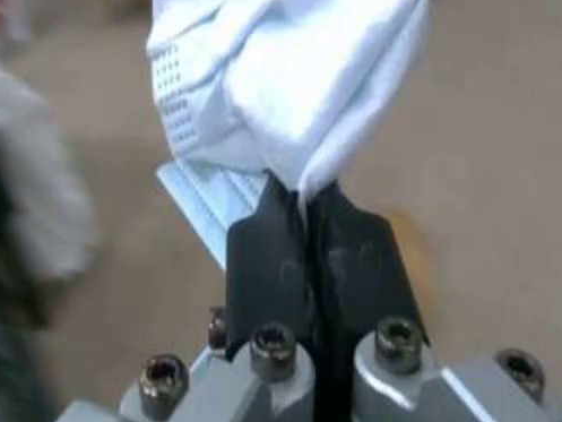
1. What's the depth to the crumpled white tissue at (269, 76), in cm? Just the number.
14.0
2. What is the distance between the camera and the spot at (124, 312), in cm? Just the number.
102.2
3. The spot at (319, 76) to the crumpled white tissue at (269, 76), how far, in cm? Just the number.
1.4
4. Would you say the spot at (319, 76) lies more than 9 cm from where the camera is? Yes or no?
Yes
